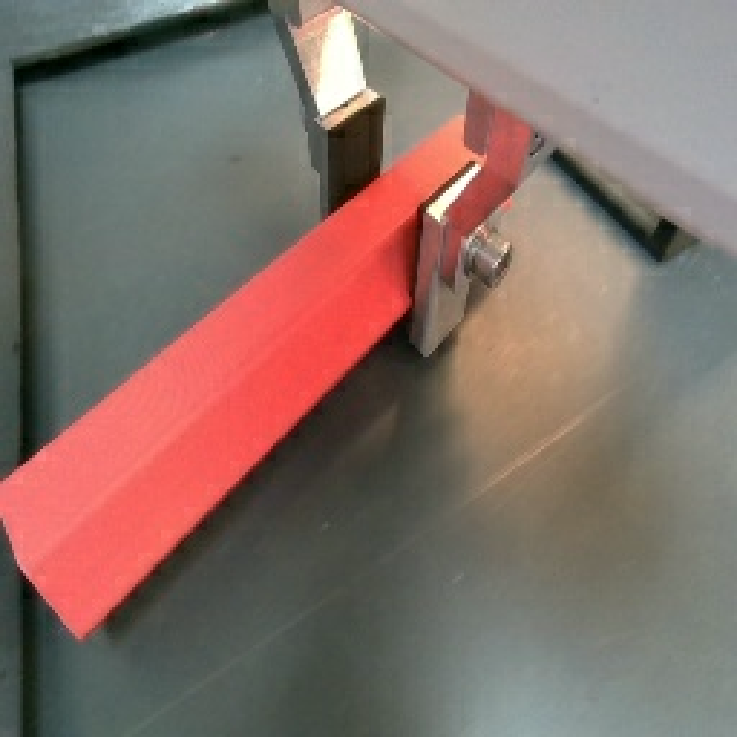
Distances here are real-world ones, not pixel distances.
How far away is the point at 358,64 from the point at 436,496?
0.094 meters

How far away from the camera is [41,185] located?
19.0 centimetres

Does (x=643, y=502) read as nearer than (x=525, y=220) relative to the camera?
Yes

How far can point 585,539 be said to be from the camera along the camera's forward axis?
115 mm

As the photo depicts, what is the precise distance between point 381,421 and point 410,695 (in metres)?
0.055

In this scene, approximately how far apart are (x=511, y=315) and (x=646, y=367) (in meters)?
0.043

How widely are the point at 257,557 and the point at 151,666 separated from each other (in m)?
0.029

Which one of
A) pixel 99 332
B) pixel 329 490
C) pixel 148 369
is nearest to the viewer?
pixel 148 369

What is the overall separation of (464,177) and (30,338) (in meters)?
0.145

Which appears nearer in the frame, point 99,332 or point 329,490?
point 329,490

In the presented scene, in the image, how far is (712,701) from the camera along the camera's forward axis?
0.098m

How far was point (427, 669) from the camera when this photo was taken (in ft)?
0.333

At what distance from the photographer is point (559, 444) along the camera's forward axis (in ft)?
0.421

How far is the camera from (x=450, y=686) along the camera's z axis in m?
0.100

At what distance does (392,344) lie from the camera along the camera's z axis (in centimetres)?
14.7

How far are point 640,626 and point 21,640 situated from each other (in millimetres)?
144

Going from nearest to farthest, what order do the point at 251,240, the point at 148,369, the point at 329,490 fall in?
the point at 148,369 < the point at 329,490 < the point at 251,240

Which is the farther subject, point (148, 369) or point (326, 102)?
point (326, 102)

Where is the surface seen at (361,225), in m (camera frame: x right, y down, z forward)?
(0.000, -0.030, 0.124)

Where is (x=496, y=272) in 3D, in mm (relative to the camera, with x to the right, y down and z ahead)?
(35, -19, 115)

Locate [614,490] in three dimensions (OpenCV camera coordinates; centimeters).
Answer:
(6.9, 2.4, 12.1)

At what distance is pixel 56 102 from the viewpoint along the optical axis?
22.2 centimetres

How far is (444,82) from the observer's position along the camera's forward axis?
0.749 ft
